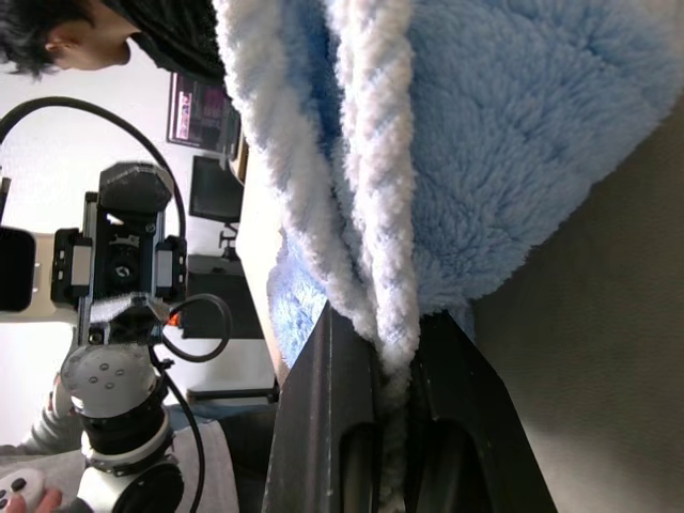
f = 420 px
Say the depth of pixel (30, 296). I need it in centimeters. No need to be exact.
21 centimeters

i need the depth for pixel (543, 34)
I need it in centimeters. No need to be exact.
6 centimeters

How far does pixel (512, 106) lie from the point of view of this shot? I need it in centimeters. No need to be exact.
6 centimeters

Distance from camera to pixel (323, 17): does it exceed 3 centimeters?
yes

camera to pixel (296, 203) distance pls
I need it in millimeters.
63 millimeters

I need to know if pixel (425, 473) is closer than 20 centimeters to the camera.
yes

